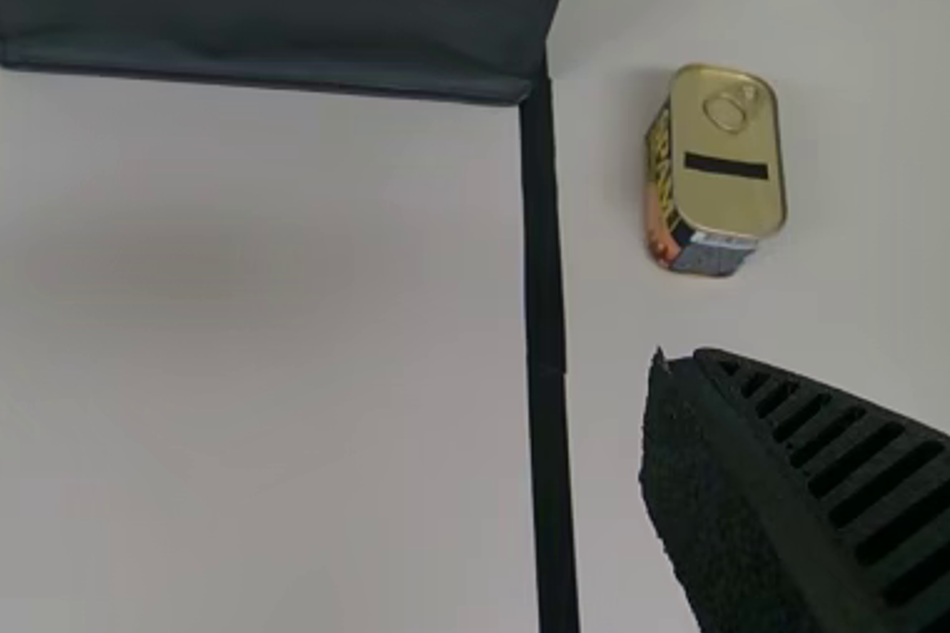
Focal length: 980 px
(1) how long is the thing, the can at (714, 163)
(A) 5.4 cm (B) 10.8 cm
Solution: B
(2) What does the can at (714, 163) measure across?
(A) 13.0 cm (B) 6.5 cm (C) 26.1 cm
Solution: B
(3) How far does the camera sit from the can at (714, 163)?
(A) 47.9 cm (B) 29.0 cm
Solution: A
